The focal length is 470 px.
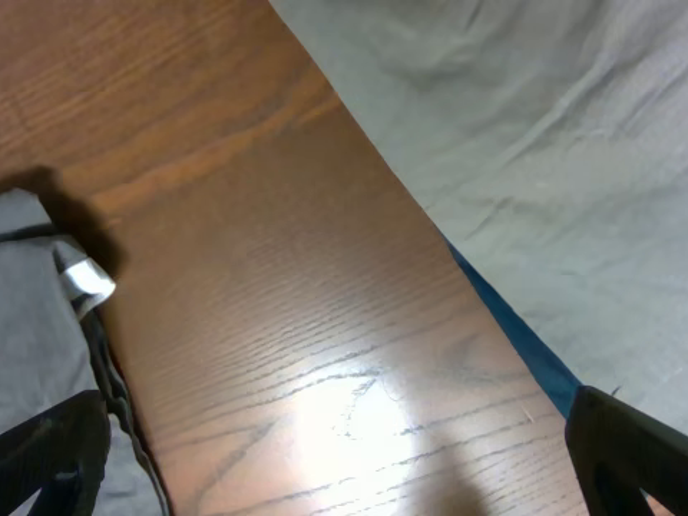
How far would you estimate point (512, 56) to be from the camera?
0.286 meters

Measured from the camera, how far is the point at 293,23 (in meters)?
0.292

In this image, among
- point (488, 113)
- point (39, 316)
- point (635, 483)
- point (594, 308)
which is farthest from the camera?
point (39, 316)

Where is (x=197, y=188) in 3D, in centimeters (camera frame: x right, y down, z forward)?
(-10.2, -4.8, 32.0)

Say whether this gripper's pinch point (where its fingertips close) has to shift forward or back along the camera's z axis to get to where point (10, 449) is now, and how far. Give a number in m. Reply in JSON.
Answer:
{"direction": "back", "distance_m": 0.023}

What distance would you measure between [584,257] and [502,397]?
11.3cm

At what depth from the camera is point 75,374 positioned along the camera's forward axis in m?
0.346

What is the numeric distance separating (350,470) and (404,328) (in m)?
0.118

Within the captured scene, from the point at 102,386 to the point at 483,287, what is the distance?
286mm

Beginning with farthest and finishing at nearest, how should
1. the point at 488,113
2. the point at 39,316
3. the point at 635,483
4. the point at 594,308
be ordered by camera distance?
the point at 39,316 → the point at 594,308 → the point at 488,113 → the point at 635,483

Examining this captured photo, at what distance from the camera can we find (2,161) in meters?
0.323

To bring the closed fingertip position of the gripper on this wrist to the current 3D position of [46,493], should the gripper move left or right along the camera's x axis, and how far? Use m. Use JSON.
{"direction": "left", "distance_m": 0.053}

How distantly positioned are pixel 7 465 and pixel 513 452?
1.113 feet

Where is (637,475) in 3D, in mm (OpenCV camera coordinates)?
(44, 33, 71)

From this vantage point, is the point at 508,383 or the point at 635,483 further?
the point at 508,383

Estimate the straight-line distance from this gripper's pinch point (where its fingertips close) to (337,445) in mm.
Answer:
272

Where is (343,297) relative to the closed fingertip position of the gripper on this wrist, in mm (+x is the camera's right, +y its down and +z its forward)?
(2, -7, 232)

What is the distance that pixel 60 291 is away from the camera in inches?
12.33

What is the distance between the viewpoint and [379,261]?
0.322m

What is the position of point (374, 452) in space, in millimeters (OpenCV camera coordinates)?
(23, 144, 345)

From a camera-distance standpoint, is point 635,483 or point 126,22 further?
point 126,22

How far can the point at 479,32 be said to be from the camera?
0.912 ft

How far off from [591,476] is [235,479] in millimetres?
327

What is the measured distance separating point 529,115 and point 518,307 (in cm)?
12.6

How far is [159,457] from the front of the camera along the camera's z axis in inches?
14.02

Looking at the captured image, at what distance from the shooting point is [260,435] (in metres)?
0.348
